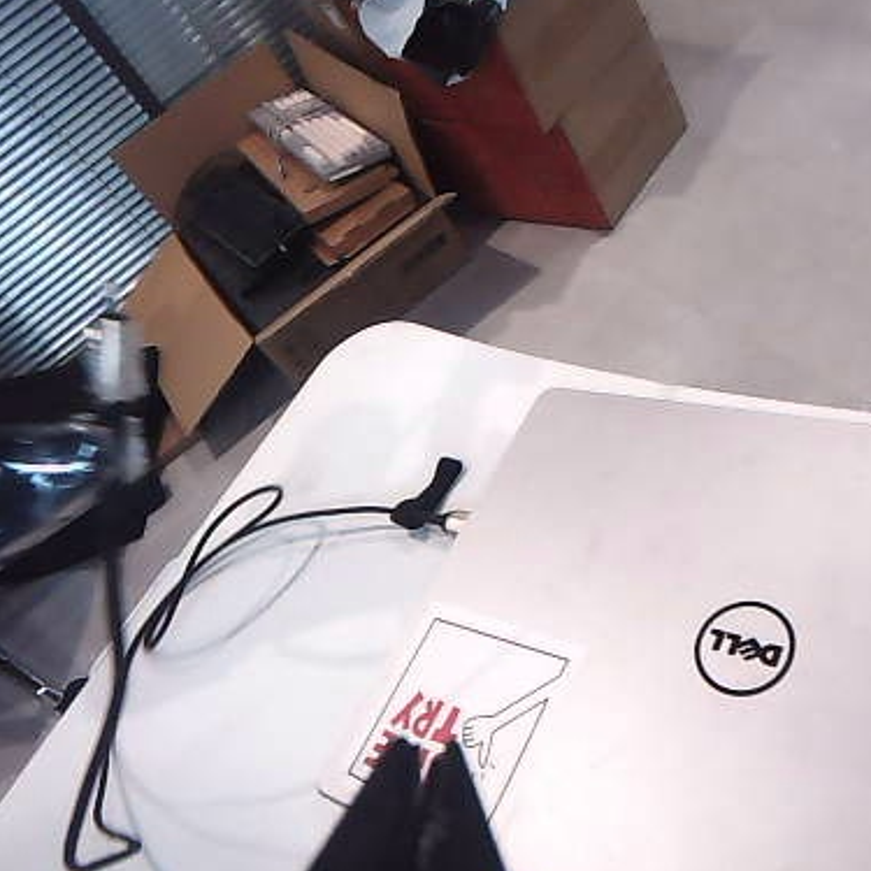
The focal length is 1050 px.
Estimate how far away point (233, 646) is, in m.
0.56
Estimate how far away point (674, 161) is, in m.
1.87
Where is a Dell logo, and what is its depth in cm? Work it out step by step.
Pixel: (744, 644)
Endpoints: (695, 649), (793, 649)
Apparent size = 793 - 695 = 98 px
Physical size: about 3.8 cm
Distance from the camera = focal length * physical size / apparent size = 1050 * 3.8 / 98 = 40.7 cm
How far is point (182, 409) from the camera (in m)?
1.85
